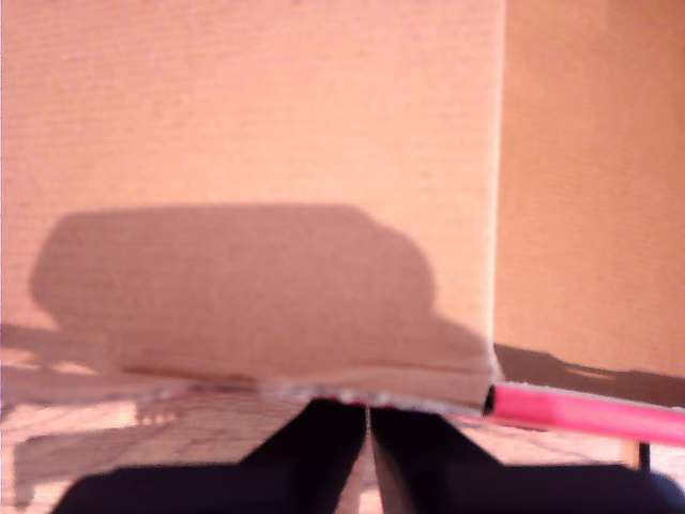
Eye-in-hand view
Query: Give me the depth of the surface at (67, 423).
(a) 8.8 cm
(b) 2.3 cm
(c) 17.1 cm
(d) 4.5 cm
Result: c
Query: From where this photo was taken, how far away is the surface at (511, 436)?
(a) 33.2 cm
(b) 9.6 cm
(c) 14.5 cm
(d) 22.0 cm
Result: d
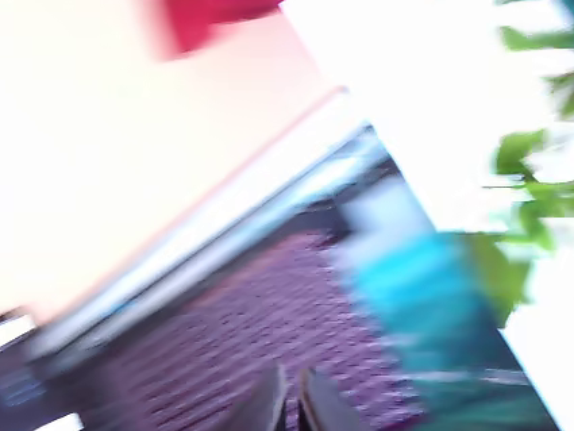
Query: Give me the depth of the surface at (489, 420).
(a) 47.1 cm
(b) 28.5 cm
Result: a
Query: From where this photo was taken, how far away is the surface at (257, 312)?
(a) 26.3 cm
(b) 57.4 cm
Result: b
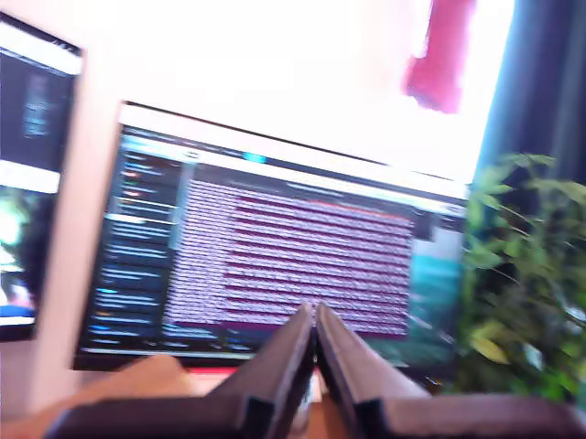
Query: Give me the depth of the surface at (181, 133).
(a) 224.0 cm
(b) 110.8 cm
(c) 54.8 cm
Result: c
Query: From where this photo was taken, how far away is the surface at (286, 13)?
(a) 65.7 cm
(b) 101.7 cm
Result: a
